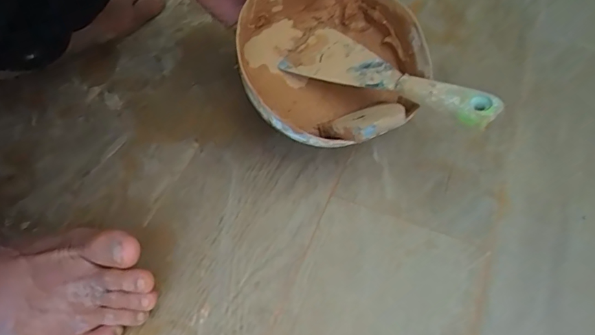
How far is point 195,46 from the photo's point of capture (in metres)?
0.55

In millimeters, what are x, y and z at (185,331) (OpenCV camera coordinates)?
(-91, 133, 352)

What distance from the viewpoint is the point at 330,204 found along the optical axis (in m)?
0.41

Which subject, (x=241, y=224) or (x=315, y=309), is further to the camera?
(x=241, y=224)

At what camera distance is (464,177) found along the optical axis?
41.4 cm

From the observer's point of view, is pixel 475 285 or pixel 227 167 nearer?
pixel 475 285

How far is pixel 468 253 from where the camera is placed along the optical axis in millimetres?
378

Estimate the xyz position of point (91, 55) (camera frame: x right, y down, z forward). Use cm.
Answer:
(-25.6, -13.9, 53.6)

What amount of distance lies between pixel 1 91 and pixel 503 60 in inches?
22.89

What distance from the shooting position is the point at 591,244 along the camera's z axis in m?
0.39

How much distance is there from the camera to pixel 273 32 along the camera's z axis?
44.3 centimetres

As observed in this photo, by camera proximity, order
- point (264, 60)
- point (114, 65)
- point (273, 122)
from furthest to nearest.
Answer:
point (114, 65), point (264, 60), point (273, 122)

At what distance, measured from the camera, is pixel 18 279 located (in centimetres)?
32.2

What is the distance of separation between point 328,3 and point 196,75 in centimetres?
17.9

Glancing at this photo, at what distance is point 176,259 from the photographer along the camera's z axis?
388mm

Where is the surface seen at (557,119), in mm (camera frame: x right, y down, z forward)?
(262, -49, 436)

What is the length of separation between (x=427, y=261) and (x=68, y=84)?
445mm

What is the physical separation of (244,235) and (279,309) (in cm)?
7.7

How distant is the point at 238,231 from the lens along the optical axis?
401 millimetres

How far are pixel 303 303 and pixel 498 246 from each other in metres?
0.18

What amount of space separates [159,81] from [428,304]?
1.249ft

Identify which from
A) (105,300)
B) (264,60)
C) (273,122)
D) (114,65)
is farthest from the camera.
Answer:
(114,65)

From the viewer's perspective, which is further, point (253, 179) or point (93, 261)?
point (253, 179)
